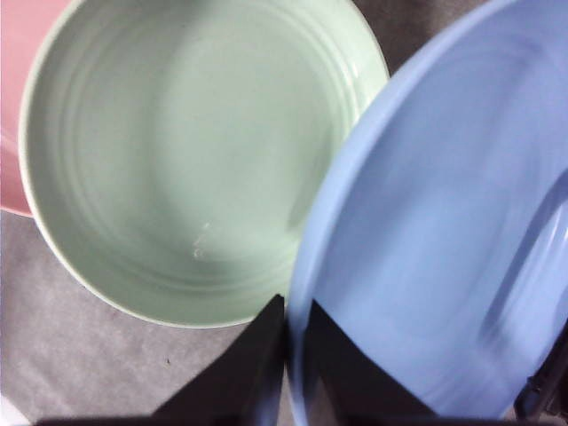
**What's the distance from my viewpoint to point (305, 173)?**
around 25.1 centimeters

**Camera-to-point (514, 45) range?**
around 14.0 centimeters

**Report the depth value at point (116, 195).**
around 21.1 centimeters

**Let me know whether point (360, 290) is farther from the camera than 7 centimeters. Write 1 for yes and 0 for no.**
1

**Which is further into the scene, point (54, 249) or point (407, 18)?**
point (407, 18)

**Give the depth of point (342, 129) relative to the camera.**
around 24.4 centimeters

